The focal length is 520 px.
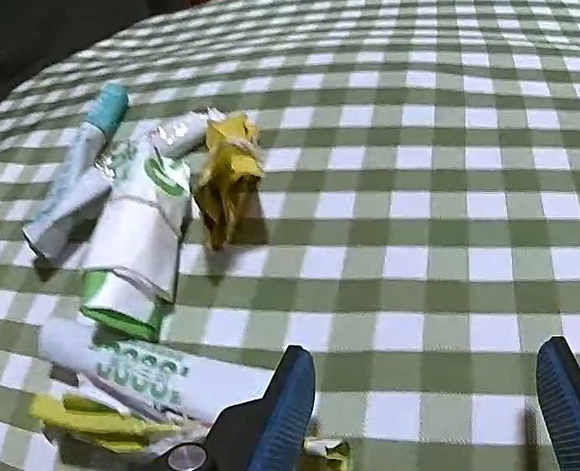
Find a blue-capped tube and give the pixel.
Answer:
(77, 177)

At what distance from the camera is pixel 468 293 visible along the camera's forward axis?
156 millimetres

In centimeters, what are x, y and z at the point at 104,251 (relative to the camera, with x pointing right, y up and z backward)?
(-6.4, -0.6, -16.9)

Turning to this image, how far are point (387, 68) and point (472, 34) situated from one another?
0.291ft

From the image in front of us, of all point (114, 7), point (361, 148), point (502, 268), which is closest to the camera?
point (502, 268)

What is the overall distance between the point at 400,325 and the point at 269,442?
0.076 metres

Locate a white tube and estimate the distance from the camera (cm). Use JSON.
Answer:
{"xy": [148, 371], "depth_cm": 15.2}

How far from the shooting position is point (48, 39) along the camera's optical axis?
119.6 cm

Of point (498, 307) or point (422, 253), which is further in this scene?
point (422, 253)

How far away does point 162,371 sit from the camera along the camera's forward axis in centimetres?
15.2

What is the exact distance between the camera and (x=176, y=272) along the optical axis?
19.2 centimetres

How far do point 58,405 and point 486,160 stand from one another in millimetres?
181

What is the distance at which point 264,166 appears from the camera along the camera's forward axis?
0.225 metres

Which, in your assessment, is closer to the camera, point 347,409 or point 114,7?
point 347,409

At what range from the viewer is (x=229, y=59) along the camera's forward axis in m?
0.306

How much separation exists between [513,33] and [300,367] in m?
0.282

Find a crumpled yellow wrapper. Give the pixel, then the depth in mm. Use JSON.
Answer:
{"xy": [228, 186], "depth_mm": 186}

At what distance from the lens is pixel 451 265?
16.5 cm

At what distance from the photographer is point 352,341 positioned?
15.4 cm

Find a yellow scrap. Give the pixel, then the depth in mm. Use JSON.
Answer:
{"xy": [106, 421], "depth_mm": 132}

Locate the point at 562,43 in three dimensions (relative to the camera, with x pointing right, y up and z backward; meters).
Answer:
(0.161, 0.120, -0.269)
